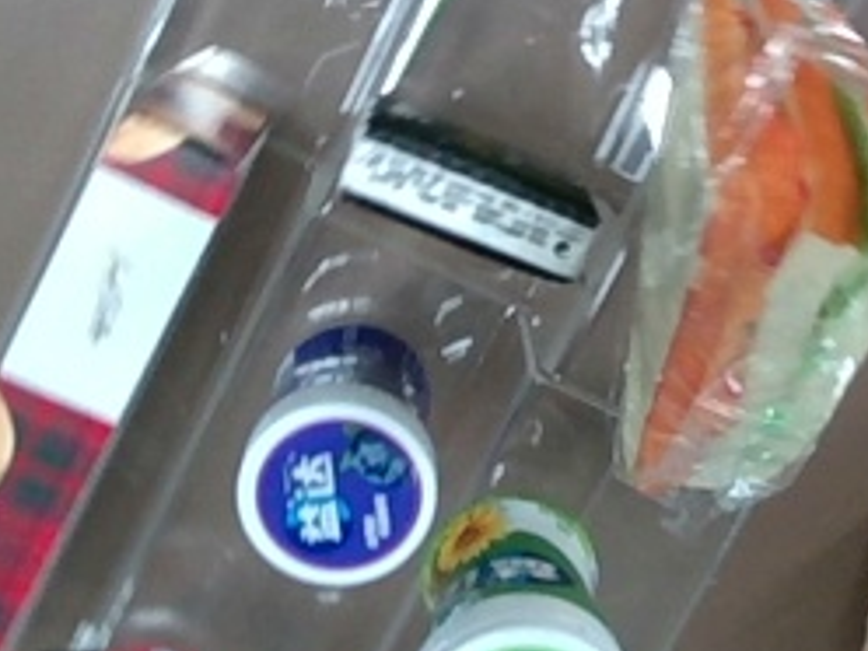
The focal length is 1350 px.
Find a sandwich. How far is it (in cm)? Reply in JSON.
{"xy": [785, 236], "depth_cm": 28.9}
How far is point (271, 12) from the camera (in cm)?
51.1
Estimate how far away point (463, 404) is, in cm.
54.3
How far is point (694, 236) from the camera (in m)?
0.302
